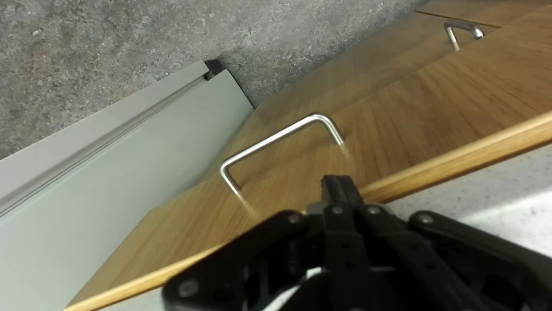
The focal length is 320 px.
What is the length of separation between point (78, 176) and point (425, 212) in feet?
1.485

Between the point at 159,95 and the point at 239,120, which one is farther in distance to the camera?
the point at 239,120

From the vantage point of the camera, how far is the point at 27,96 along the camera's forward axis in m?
1.247

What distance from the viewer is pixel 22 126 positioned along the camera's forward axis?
1.318 m

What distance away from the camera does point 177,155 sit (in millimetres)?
624

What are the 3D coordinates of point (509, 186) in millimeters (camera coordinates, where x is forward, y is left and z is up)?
(133, -97, -13)

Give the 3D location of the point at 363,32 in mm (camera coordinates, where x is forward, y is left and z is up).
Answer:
(921, -252, 360)

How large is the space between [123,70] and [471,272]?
4.048 feet

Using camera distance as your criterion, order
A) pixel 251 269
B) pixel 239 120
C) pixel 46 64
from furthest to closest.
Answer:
pixel 46 64
pixel 239 120
pixel 251 269

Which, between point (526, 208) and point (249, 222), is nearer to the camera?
point (526, 208)

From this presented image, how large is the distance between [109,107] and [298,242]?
1.720 ft

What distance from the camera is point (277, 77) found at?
1030mm

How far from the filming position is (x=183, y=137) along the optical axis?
26.28 inches

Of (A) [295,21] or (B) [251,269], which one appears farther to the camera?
(A) [295,21]

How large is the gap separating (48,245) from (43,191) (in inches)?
2.69

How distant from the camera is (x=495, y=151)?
15.0 centimetres

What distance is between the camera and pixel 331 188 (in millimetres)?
149

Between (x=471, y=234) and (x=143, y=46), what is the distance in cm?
115.9

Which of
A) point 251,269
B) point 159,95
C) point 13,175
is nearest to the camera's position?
point 251,269

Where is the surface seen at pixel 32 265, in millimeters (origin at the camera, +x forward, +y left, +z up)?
(343, 265, -119)

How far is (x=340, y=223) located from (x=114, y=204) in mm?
431

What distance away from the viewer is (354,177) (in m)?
0.190

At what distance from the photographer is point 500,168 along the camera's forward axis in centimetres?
14.3
